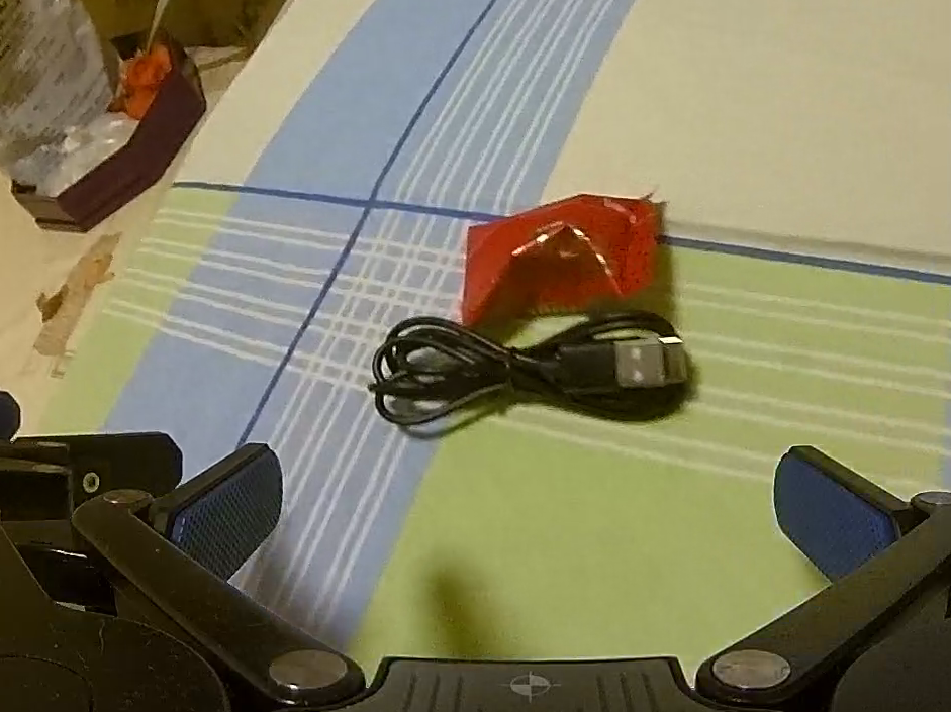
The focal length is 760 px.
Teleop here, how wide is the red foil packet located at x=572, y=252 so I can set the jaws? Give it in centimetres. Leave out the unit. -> 3.4
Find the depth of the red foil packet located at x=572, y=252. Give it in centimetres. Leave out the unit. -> 22.5
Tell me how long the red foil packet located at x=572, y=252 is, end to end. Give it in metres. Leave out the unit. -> 0.062
